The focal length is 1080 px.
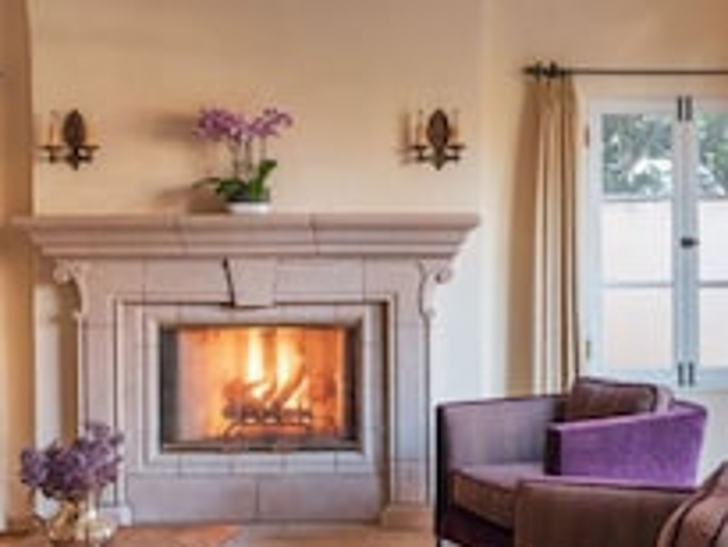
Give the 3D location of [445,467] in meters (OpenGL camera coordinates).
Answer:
(0.33, -0.75, -4.14)

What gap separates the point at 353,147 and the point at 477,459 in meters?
1.77

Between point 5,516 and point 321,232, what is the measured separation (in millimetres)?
2102

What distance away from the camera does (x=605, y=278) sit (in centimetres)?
518

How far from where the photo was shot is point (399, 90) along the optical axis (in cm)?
524

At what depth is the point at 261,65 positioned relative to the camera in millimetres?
5355

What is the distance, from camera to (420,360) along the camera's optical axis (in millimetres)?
5184

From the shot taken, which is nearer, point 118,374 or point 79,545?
point 79,545

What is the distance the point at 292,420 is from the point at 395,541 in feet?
2.78

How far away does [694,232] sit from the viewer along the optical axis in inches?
201

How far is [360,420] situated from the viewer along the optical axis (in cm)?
530

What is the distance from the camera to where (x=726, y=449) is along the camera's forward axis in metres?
5.04

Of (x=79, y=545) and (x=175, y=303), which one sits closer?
(x=79, y=545)

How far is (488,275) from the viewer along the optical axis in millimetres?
5284

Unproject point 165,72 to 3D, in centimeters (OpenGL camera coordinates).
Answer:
(-91, 94, -542)

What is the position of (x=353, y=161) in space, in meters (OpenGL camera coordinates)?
(-0.02, 0.53, -5.27)

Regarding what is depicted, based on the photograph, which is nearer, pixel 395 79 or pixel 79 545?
pixel 79 545

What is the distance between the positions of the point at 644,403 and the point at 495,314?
1.39 metres

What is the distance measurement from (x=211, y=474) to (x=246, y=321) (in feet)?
2.47

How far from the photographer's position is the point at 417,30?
522 cm

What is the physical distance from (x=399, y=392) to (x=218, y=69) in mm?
1761
